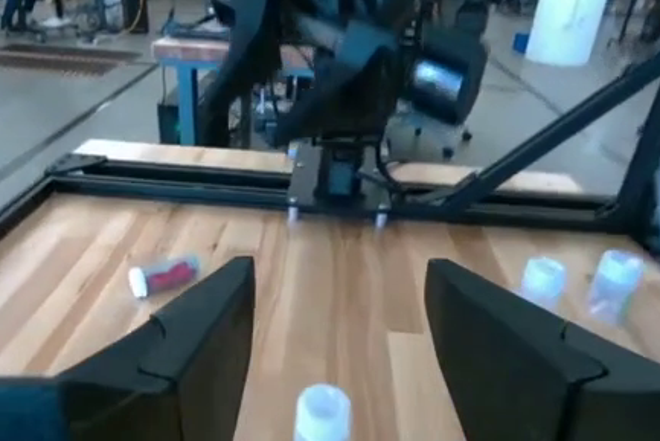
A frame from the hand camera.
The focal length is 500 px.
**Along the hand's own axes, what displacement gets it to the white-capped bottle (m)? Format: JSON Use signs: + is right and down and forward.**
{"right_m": -0.001, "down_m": 0.163, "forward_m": 0.125}

